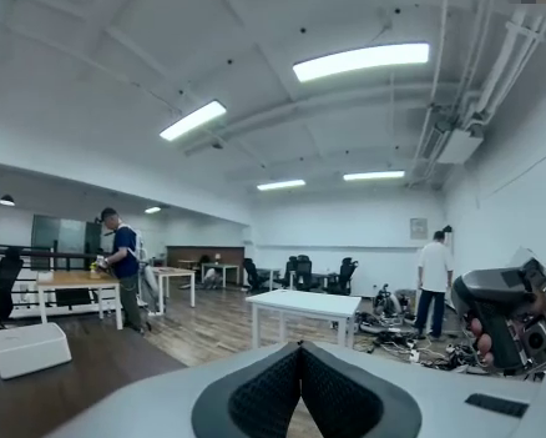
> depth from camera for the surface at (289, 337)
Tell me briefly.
The scene depth at the surface at (289, 337) is 7.7 feet.
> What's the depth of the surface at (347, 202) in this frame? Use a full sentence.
In this image, the depth of the surface at (347, 202) is roughly 17.0 feet.
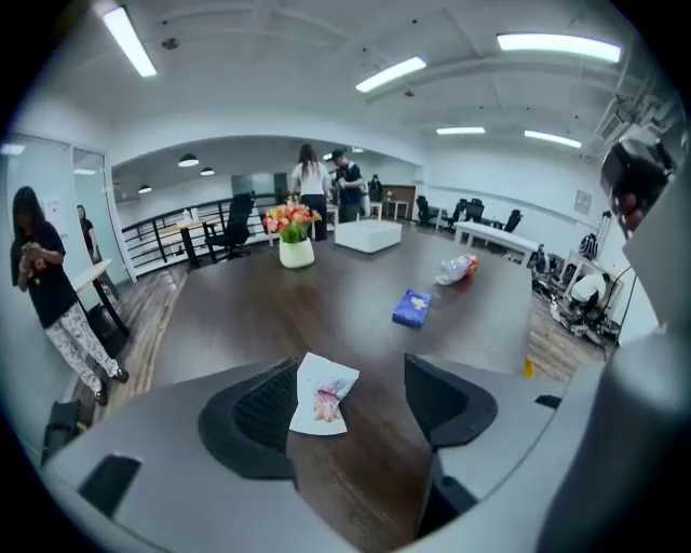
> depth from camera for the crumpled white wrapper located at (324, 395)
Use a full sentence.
The scene depth at the crumpled white wrapper located at (324, 395) is 0.5 feet.
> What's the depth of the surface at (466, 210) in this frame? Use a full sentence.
In this image, the depth of the surface at (466, 210) is roughly 11.8 feet.
